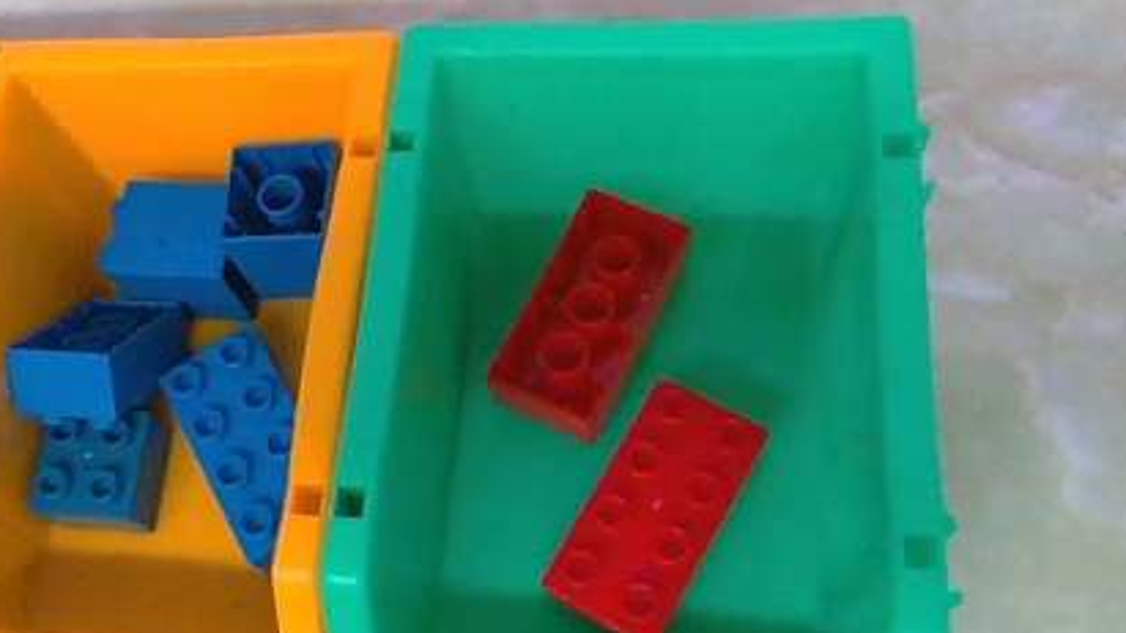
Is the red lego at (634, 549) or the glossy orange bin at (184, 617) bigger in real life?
The glossy orange bin.

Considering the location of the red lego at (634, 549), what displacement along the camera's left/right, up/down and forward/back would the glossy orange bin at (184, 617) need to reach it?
12.0 cm to the right; 2.7 cm up; 3.8 cm back.

